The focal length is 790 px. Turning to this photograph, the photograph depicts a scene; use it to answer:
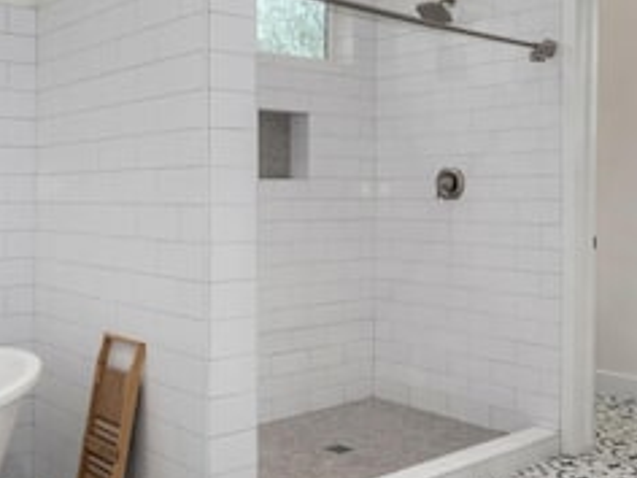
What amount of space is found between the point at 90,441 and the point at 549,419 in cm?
207

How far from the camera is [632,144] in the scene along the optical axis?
4627 millimetres

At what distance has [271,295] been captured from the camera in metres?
4.00

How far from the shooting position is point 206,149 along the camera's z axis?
226cm

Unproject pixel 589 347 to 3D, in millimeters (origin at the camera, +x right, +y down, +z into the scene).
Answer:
(1190, 468, 3681)

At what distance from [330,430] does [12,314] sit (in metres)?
1.62

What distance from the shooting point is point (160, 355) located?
97.5 inches

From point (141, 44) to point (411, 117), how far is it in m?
2.00

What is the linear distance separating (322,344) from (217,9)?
2.33 metres

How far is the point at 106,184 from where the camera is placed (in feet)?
8.82

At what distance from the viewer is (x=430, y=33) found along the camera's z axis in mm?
4067

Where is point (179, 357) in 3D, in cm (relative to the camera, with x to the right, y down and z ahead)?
(-43, 36, 240)

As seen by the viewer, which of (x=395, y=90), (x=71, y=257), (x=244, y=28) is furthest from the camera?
(x=395, y=90)

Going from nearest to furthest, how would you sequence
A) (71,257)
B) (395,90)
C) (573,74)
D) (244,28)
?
(244,28), (71,257), (573,74), (395,90)

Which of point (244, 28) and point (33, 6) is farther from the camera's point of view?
point (33, 6)

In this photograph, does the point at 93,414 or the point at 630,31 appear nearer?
the point at 93,414

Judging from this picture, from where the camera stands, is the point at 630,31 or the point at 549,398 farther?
the point at 630,31

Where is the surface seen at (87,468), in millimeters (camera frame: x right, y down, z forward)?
(-775, 756, 2624)

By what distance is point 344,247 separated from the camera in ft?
14.0

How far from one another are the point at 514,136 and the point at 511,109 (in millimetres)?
129

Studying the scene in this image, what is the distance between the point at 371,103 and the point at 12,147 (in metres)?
2.04

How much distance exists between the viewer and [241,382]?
2383 millimetres

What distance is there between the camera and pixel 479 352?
3975mm
